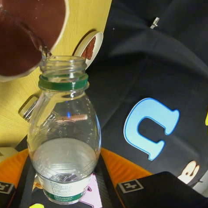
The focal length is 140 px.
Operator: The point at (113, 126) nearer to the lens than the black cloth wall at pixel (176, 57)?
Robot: yep
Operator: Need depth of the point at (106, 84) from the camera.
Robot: It's about 74.7cm away.
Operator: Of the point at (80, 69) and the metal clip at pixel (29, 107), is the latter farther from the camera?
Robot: yep
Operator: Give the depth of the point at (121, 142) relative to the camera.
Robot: That's 68.5cm.
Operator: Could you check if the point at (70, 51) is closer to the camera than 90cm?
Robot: yep
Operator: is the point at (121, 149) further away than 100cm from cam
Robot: nope
